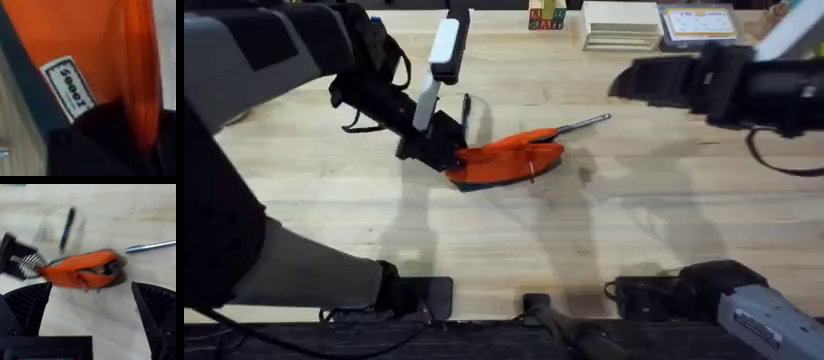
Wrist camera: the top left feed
Would pixel (163, 55) be more than 50cm from the camera in this shot? Answer: nope
Is pixel (168, 166) farther from the camera than the small white tag at (70, 86), or is it the other way around? Answer: small white tag at (70, 86)
Work out whether pixel (22, 53) or pixel (137, 135) is the more distant one. Answer: pixel (22, 53)
